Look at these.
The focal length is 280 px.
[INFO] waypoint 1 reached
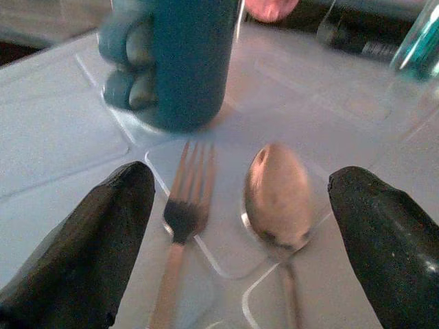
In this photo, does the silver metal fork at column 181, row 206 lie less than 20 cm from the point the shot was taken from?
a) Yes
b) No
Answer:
a
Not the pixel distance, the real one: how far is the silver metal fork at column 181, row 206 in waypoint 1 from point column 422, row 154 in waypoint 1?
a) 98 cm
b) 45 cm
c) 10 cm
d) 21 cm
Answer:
d
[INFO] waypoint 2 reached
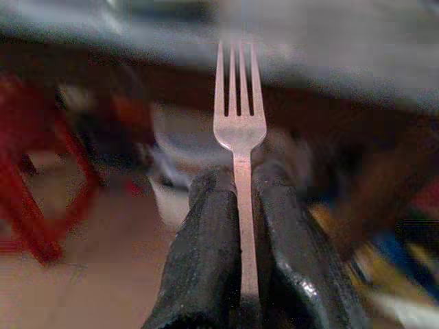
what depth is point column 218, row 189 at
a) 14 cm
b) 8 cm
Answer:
b
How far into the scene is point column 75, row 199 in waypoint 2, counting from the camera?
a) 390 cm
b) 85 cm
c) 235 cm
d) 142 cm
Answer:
b
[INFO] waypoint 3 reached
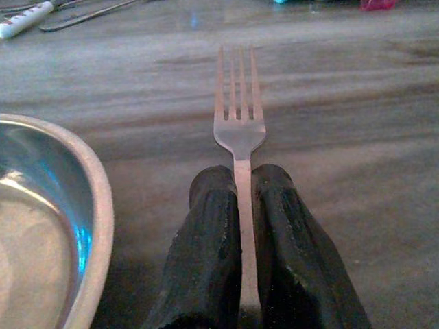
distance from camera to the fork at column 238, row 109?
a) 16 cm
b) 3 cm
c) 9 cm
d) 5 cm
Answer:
a
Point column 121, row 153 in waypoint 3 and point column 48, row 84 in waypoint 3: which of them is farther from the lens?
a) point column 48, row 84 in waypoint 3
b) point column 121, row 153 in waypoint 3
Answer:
a
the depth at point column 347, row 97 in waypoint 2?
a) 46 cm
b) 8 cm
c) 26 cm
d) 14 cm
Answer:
c
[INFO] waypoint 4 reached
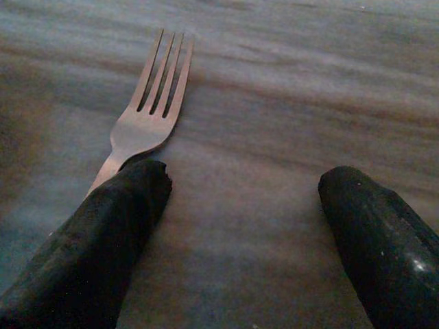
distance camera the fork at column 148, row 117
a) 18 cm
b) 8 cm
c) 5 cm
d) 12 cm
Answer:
d
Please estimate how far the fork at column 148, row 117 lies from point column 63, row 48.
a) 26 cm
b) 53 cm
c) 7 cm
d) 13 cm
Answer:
c
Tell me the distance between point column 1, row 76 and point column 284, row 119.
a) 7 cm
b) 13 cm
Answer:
b
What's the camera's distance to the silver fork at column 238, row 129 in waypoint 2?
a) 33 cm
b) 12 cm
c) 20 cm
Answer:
b
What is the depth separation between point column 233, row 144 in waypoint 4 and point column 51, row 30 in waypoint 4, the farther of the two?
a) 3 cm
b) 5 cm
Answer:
a
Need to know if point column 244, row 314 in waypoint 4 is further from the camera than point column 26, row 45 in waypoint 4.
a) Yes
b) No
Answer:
b
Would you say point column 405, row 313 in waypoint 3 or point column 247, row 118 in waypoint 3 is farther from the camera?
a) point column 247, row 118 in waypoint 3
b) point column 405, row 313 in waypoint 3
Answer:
a
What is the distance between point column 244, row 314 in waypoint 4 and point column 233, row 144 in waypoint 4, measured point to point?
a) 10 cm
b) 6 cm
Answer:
b
